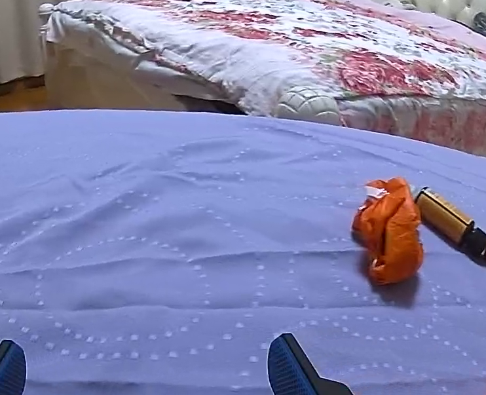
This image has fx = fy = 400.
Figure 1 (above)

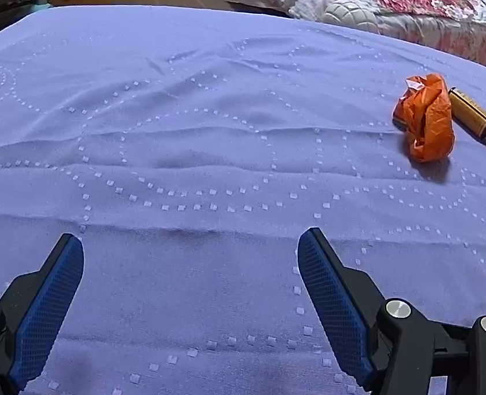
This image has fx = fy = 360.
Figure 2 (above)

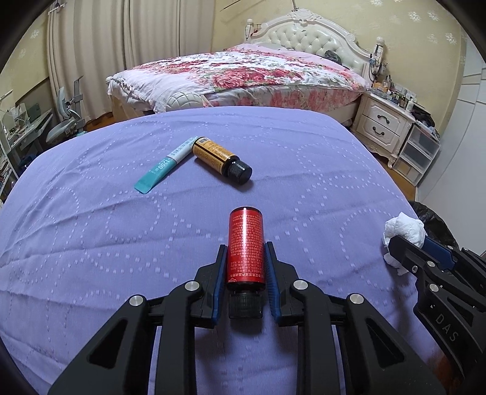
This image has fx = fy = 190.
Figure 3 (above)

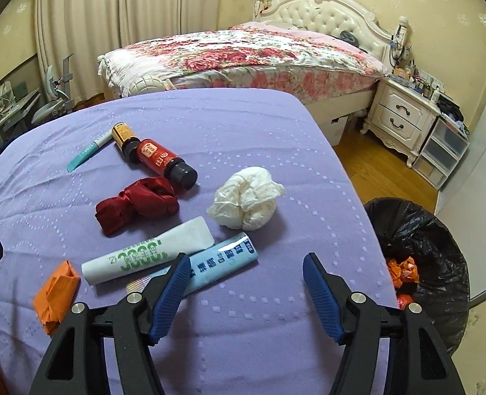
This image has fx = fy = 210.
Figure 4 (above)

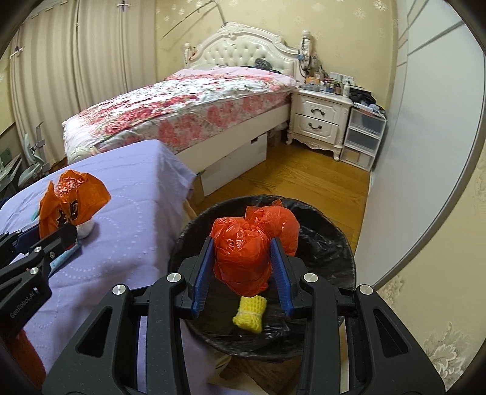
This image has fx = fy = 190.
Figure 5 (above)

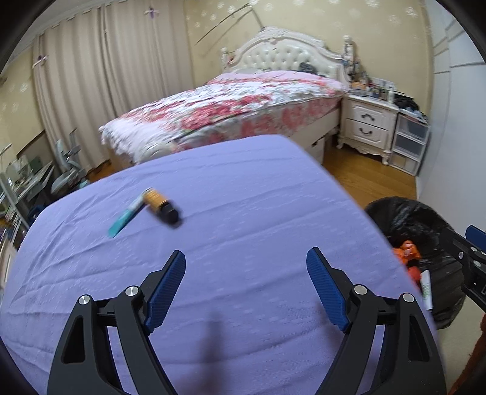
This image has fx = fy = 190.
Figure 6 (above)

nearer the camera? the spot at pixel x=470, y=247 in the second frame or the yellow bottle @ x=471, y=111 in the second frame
That's the spot at pixel x=470, y=247 in the second frame.
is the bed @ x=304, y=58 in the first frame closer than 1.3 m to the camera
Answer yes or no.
yes
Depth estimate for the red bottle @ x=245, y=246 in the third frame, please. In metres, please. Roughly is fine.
0.11 m from the camera.
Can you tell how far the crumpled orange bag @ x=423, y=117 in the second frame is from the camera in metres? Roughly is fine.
It's roughly 0.23 m from the lens.
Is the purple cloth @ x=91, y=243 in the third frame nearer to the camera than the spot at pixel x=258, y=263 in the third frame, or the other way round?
The spot at pixel x=258, y=263 in the third frame is closer.
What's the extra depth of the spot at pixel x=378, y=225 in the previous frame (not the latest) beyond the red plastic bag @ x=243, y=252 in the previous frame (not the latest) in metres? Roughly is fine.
About 0.53 m further away.
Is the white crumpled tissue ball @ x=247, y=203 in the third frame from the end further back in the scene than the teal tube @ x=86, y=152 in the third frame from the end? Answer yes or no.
no
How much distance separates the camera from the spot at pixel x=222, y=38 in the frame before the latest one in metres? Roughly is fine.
I'd estimate 1.76 m.
